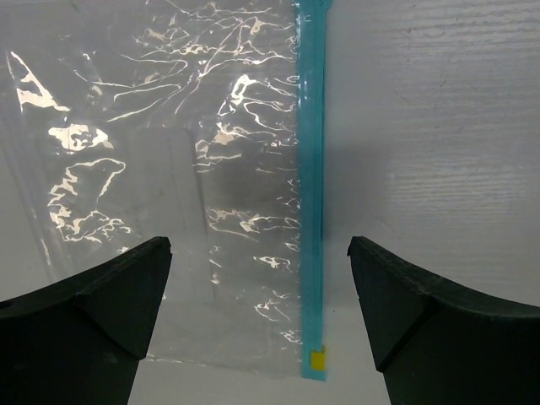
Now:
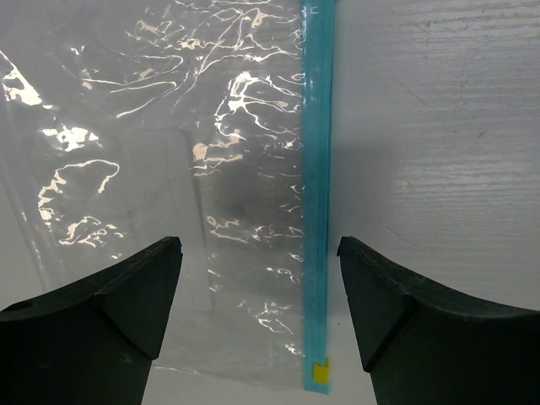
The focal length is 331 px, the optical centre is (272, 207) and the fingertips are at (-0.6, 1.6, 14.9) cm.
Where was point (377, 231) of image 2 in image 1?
[369, 222]
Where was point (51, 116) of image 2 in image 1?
[62, 117]
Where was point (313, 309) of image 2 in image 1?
[310, 297]
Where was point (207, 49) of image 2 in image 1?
[210, 54]
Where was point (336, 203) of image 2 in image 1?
[330, 195]
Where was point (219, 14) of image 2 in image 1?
[221, 22]
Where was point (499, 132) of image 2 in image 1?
[475, 127]
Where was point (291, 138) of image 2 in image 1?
[288, 135]
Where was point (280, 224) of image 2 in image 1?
[278, 216]
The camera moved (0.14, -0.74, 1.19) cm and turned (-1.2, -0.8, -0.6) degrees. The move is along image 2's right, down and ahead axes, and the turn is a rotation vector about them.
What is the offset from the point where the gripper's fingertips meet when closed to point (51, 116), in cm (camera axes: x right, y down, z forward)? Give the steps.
In image 1: (62, 117)
Lens distortion: small
Without the rotation = (62, 117) rotated by (1.2, 0.8, 0.6) degrees = (68, 108)
Shift in x = 68 - 51 = 17 px
Pixels from centre = 68 - 272 = -204 px
Depth = (focal length · move right - pixels from centre · move ahead) / shift = (331 · 0.14 - (-204) · 1.19) / 17 = (46.34 - (-242.76)) / 17 = 289.1 / 17 = 17.0 cm
Right of the camera ≈ -11.5 cm
Down from the camera ≈ -4.7 cm
From the fingertips = (right, down, depth) - fingertips = (-11.5, -4.7, 17.0) - (-0.6, 1.6, 14.9) = (-10.9, -6.3, 2.1) cm
Between the fingers? no
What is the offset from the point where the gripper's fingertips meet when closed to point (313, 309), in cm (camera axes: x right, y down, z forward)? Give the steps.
In image 1: (310, 297)
Lens distortion: small
Without the rotation = (310, 297) rotated by (1.2, 0.8, 0.6) degrees = (314, 290)
Shift in y = 290 - 309 = -19 px
Pixels from centre = 290 - 207 = 83 px
Depth = (focal length · move down - pixels from centre · move ahead) / shift = (331 · (-0.74) - 83 · 1.19) / (-19) = (-244.94 - 98.77) / (-19) = -343.71 / (-19) = 18.1 cm
Right of the camera = (x - centre x) · depth / focal length = (313 - 272) · 18.1 / 331 = 2.2 cm
Down from the camera = (y - centre y) · depth / focal length = (309 - 207) · 18.1 / 331 = 5.6 cm
From the fingertips = (right, down, depth) - fingertips = (2.2, 5.6, 18.1) - (-0.6, 1.6, 14.9) = (2.8, 4.0, 3.2) cm
Between the fingers? no
